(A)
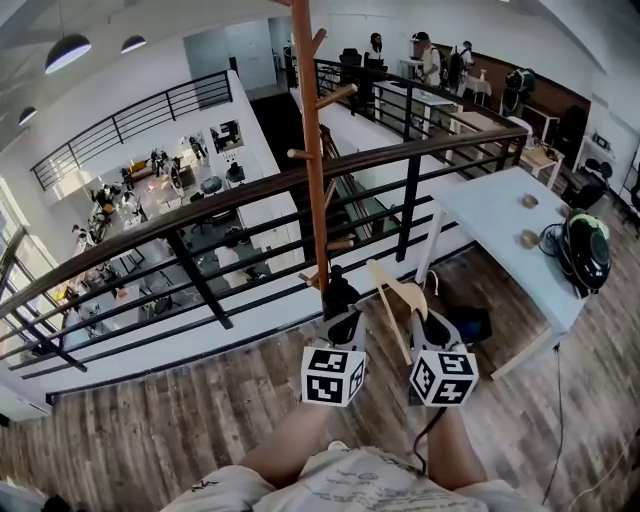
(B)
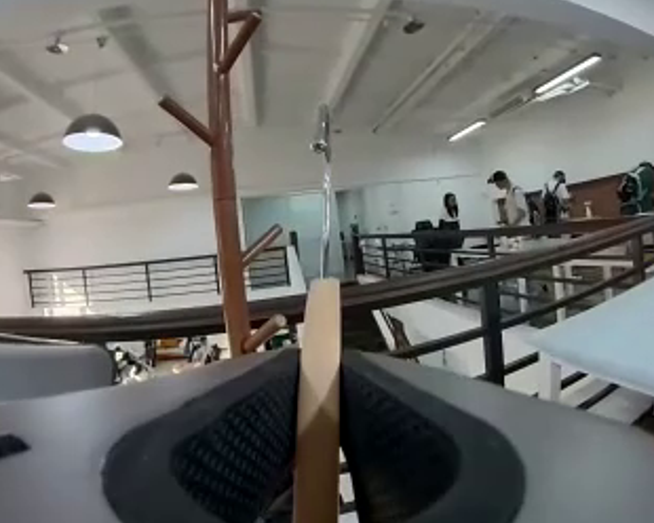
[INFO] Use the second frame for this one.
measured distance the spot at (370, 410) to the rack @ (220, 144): 41.3 centimetres
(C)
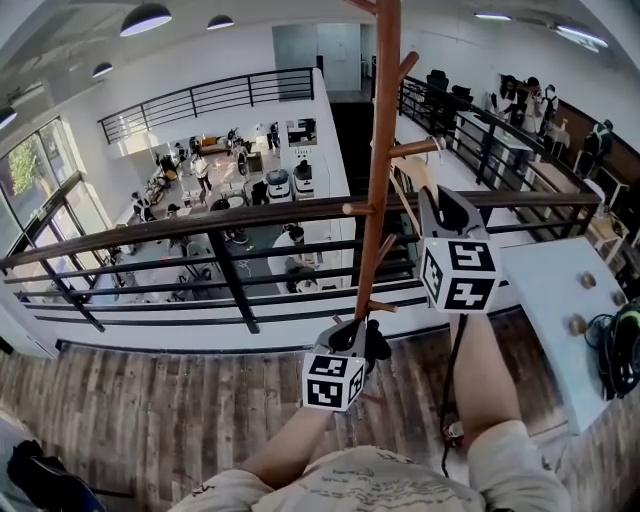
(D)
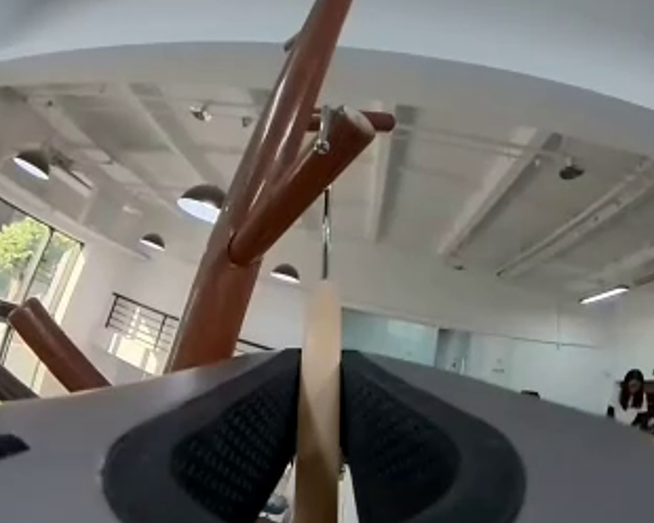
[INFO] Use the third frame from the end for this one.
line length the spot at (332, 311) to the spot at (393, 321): 574.0 centimetres
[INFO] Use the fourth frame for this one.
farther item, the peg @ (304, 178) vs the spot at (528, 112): the spot at (528, 112)
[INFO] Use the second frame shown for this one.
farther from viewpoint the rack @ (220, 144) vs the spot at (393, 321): the spot at (393, 321)
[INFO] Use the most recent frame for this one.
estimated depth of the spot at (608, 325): 494.7 centimetres
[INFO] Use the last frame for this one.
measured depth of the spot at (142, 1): 101.5 centimetres
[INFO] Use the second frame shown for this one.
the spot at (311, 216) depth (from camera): 704.6 centimetres
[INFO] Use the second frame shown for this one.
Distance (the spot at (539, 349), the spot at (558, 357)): 8.6 centimetres
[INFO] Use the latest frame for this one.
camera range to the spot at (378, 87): 96.2 centimetres
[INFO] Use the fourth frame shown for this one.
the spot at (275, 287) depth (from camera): 659.9 centimetres
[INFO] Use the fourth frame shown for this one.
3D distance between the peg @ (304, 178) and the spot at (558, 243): 542.5 centimetres
